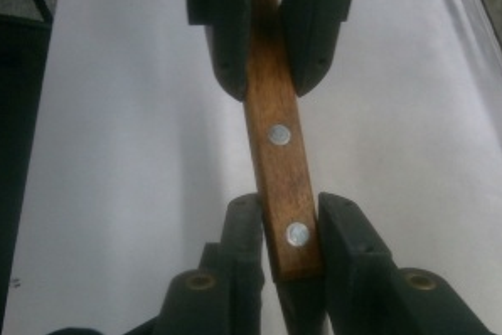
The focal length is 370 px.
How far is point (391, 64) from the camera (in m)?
0.190
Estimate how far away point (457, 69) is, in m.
0.201
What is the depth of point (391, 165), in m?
0.167
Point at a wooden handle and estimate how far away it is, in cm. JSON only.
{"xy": [272, 101], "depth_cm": 9.0}
